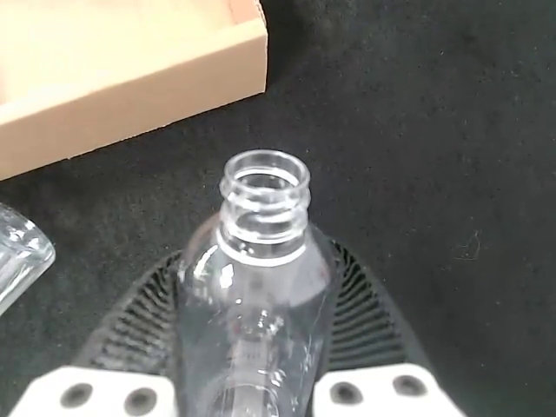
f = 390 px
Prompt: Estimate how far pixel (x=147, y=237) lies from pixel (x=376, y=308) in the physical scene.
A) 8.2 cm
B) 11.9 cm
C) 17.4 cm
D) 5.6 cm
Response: B)

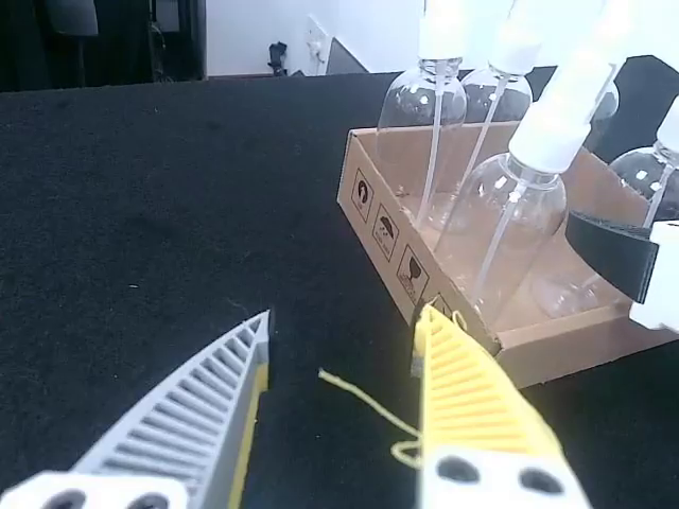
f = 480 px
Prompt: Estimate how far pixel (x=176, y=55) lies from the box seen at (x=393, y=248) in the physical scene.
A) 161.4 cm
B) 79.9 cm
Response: A)

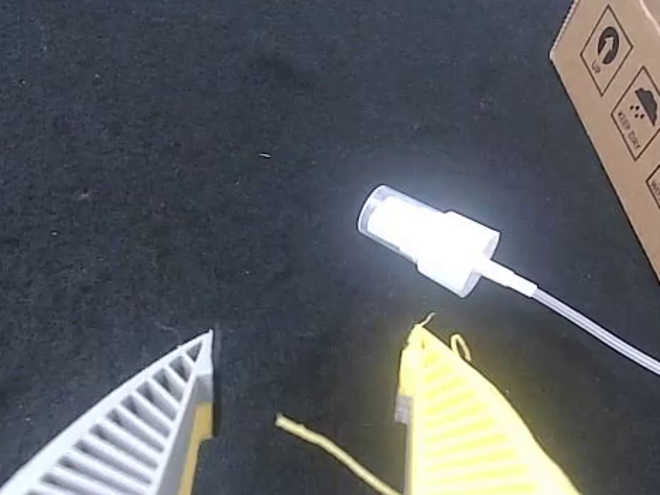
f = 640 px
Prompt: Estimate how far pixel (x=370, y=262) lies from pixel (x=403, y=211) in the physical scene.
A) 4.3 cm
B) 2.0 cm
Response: B)

